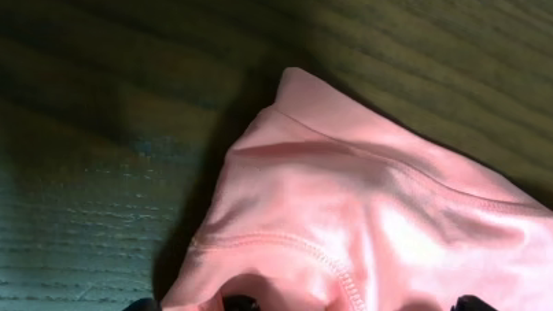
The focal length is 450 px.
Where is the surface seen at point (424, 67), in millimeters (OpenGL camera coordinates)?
(60, 36, -177)

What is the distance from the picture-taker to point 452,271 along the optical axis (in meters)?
0.180

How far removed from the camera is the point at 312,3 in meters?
0.154

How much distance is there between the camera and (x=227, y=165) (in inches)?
5.62

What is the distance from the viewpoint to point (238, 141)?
14.7 centimetres

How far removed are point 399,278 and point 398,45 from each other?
9.1cm

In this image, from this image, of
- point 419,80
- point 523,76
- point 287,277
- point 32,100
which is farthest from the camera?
point 523,76

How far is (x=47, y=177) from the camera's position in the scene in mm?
129

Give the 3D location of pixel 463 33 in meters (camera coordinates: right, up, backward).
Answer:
(0.079, 0.051, -0.183)

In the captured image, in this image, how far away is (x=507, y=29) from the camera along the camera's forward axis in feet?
0.633

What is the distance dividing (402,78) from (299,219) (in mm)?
72

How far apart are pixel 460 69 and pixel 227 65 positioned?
102 millimetres

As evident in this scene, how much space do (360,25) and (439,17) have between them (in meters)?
0.039

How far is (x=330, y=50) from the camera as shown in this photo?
159 mm

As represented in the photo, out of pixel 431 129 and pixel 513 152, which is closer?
pixel 431 129

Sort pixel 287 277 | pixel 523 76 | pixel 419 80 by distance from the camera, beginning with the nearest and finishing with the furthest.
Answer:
pixel 287 277 < pixel 419 80 < pixel 523 76

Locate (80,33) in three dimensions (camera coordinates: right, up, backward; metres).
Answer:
(-0.054, 0.034, -0.128)

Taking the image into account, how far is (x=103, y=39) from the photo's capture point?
0.130 m

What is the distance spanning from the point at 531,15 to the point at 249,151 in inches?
5.95

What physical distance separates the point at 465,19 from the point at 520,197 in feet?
0.275

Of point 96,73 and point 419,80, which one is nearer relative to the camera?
point 96,73

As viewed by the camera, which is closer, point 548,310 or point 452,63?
point 452,63

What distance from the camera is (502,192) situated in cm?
19.1
